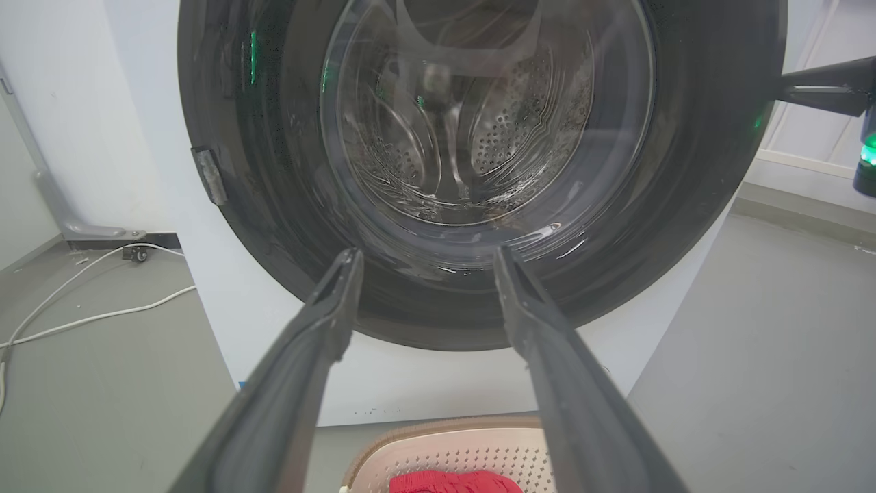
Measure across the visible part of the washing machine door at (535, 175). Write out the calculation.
Physical size ≈ 49.2 cm
Opposite edges: (199, 175), (743, 175)
Size in the image = 743 - 199 = 544 px
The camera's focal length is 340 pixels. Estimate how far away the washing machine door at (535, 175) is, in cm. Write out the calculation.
Distance = focal length * physical size / size in the image = 340 * 49.2 / 544 = 30.8 cm
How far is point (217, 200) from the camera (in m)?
0.280
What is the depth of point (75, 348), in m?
0.668
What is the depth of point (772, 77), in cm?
26.8
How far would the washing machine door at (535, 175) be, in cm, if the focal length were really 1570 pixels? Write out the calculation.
Distance = focal length * physical size / size in the image = 1570 * 49.2 / 544 = 142.0 cm
